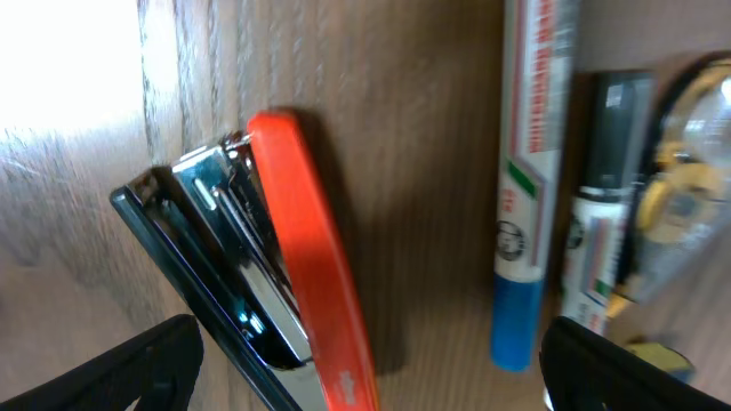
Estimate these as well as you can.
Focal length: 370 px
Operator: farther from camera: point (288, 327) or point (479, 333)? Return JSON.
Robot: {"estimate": "point (479, 333)"}
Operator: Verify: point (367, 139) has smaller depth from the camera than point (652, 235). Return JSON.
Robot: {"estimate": true}
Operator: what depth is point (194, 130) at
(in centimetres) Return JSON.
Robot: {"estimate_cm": 10}
